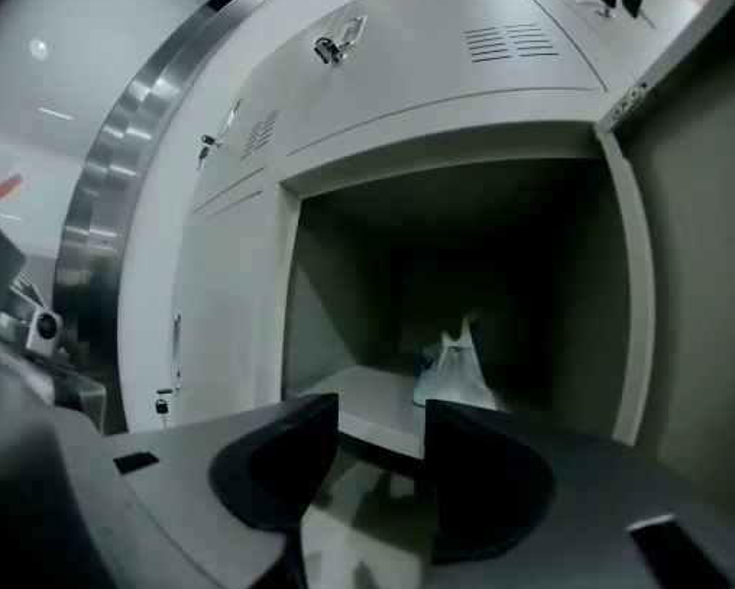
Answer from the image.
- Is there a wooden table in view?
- no
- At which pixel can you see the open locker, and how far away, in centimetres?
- (336, 287), 32cm
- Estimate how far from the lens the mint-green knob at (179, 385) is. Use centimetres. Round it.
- I don't see any mint-green knob in this image.
